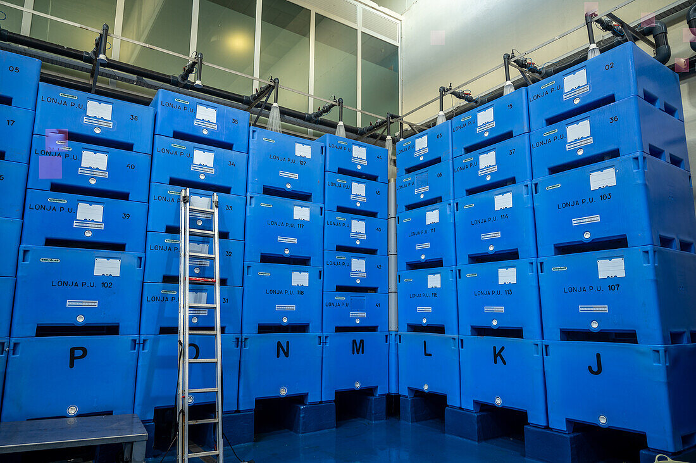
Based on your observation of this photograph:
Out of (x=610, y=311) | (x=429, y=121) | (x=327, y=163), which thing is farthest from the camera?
(x=429, y=121)

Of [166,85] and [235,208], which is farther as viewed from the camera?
[166,85]

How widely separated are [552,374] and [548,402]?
229 mm

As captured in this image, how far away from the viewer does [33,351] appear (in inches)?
131

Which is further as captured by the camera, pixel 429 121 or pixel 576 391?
pixel 429 121

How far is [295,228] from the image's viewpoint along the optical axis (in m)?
4.74

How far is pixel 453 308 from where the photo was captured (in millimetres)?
4582

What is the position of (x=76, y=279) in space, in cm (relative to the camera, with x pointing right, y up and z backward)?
(-214, -37, -357)

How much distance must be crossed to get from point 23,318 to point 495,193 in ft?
13.3

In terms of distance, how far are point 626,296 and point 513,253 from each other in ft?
3.58

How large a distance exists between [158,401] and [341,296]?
2.05m

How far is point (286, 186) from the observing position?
187 inches

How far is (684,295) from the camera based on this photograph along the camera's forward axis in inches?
133

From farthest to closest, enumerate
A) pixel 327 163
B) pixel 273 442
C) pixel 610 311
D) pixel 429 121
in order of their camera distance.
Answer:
pixel 429 121, pixel 327 163, pixel 273 442, pixel 610 311

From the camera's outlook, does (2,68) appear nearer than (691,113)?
Yes

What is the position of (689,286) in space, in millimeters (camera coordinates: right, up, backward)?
(2607, -420, -3451)

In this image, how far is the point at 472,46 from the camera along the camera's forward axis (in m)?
6.40

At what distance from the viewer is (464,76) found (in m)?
6.46

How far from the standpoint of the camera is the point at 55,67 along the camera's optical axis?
193 inches

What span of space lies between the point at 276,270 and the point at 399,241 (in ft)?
5.29

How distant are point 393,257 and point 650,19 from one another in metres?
3.53

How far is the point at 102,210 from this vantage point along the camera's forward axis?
375 centimetres

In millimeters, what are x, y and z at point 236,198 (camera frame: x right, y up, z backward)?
(-1090, 323, -4438)
